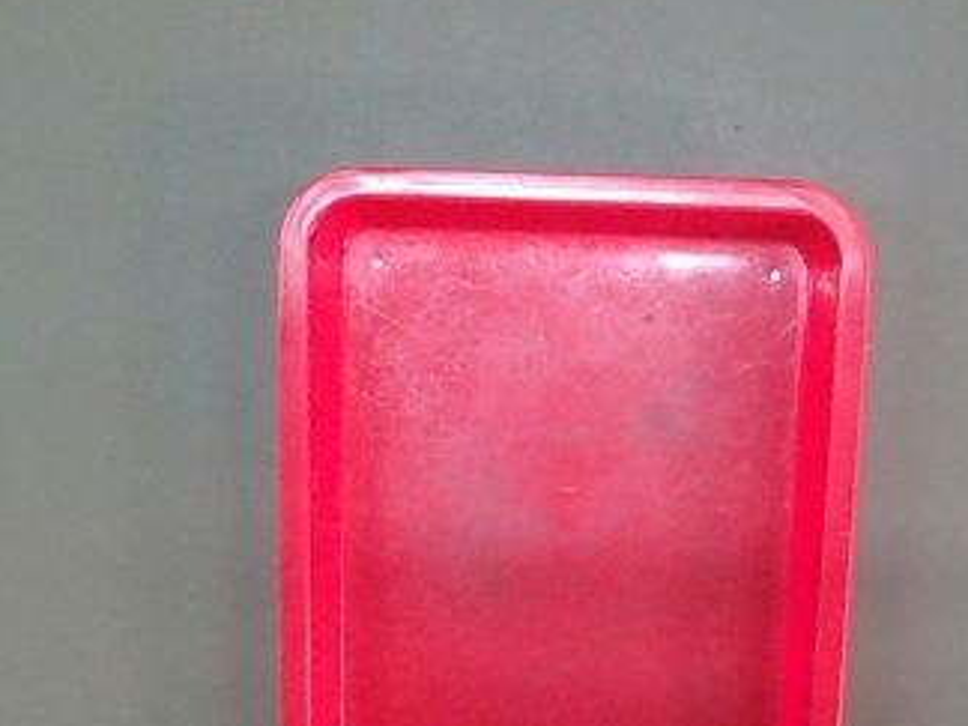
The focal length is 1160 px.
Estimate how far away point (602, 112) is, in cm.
53.2
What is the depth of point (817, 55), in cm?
52.6
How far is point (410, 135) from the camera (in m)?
0.54
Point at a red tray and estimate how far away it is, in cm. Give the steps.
Location: (575, 389)
Opposite edges: (283, 520), (850, 536)
Size in the image = √((850 - 283)² + (536 - 520)²) = 567 px
True size ≈ 26.3 cm
Depth = focal length · true size / size in the image = 1160 · 26.3 / 567 = 53.8 cm
